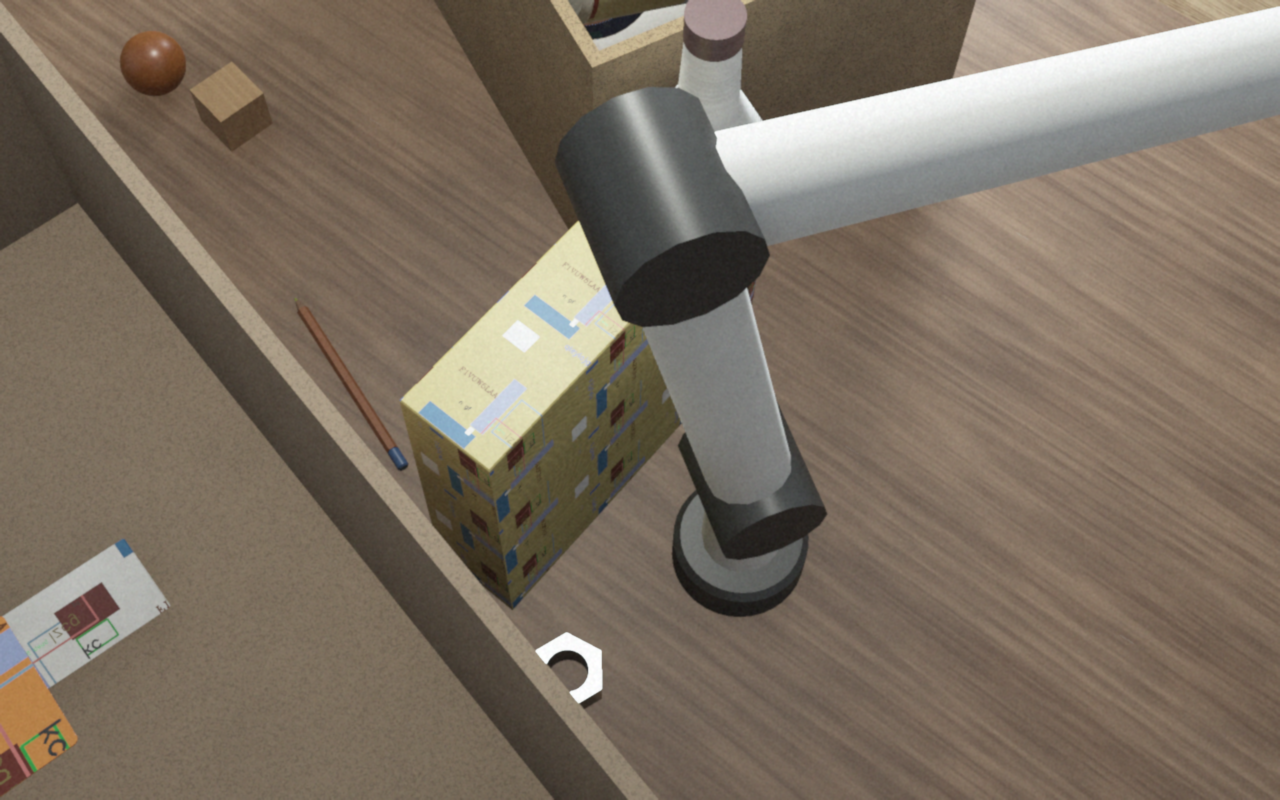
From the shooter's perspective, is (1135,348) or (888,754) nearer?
(888,754)

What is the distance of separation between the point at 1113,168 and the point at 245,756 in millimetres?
669

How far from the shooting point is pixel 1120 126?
2.232ft

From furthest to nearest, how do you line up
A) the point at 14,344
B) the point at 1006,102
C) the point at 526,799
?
the point at 14,344 > the point at 526,799 > the point at 1006,102

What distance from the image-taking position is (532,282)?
0.847 meters

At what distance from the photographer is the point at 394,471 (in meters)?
1.024

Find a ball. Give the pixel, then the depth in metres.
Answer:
(153, 63), 1.107 metres

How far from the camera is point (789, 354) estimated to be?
1.063 m

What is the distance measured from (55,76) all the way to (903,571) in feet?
1.798

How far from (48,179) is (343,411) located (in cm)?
24.1

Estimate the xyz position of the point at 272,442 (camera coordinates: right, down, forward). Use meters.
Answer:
(-0.220, 0.025, 1.012)

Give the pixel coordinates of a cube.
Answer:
(231,106)

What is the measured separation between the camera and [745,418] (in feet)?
2.500

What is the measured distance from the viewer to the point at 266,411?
3.092 feet

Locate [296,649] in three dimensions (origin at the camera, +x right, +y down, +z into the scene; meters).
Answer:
(-0.198, 0.144, 0.972)

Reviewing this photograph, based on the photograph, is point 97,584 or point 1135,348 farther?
point 1135,348

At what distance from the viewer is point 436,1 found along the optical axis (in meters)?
1.174

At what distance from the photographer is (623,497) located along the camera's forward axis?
1019 millimetres

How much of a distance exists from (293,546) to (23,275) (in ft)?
0.862
